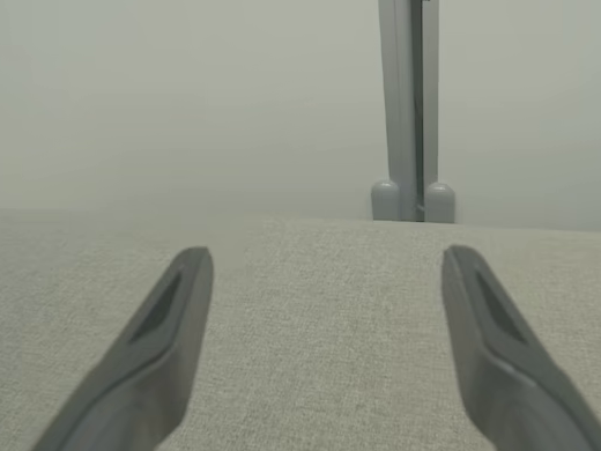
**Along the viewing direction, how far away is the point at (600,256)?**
~37.1 centimetres

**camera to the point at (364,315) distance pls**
~33.6 centimetres

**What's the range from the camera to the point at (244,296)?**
~36.8 centimetres

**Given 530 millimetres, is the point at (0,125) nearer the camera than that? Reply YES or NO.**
NO

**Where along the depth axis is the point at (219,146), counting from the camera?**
~81.4 centimetres

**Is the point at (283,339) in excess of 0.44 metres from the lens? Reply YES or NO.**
NO

